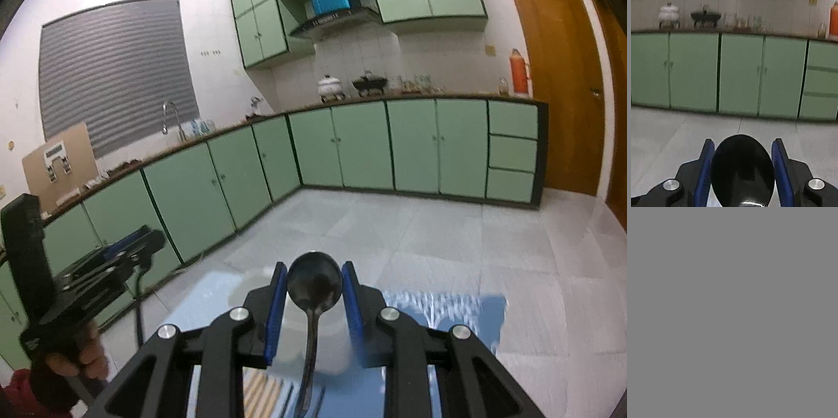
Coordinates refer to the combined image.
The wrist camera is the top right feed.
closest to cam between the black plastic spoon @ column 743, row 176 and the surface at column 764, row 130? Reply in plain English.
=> The black plastic spoon @ column 743, row 176 sits closer.
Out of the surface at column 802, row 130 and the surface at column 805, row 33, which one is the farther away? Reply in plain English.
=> The surface at column 805, row 33, it's more distant.
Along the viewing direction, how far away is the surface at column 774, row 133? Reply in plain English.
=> It's 1.7 m away.
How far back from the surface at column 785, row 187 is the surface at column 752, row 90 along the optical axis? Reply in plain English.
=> Something like 1.8 m.
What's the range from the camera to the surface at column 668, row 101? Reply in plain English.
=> I'd estimate 2.0 m.
